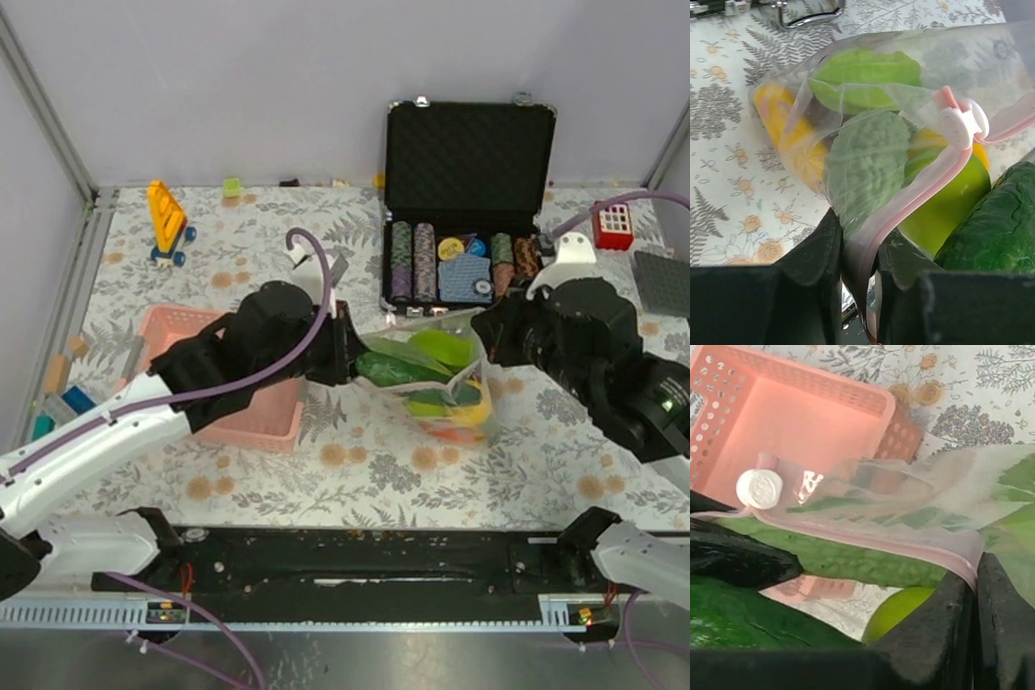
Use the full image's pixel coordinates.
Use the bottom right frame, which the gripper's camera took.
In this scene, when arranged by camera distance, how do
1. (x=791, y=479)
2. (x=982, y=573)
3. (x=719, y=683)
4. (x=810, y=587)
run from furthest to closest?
(x=791, y=479)
(x=810, y=587)
(x=982, y=573)
(x=719, y=683)

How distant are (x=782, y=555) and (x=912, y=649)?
0.584 feet

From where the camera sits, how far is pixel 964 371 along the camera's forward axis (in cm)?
51.9

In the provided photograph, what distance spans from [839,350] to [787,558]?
432mm

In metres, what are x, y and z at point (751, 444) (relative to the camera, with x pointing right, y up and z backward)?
(-0.132, 0.090, -0.663)

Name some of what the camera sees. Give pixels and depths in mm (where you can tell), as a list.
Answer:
- zipper (881, 543)
- slider (760, 489): 610 mm

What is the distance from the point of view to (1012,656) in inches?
2.81

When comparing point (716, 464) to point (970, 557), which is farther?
point (716, 464)

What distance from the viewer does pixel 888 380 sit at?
0.571 meters

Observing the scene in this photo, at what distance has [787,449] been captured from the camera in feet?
2.063

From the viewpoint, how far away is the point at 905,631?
89 millimetres

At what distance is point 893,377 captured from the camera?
56.9cm

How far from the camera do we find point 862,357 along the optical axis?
60.1 cm

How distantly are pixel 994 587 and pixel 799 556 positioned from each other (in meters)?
0.156

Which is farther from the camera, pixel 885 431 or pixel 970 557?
pixel 885 431

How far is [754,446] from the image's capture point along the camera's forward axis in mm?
661

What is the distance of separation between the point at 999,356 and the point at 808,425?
24.1 centimetres

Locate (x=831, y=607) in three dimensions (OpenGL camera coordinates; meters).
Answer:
(-0.029, -0.093, -0.545)
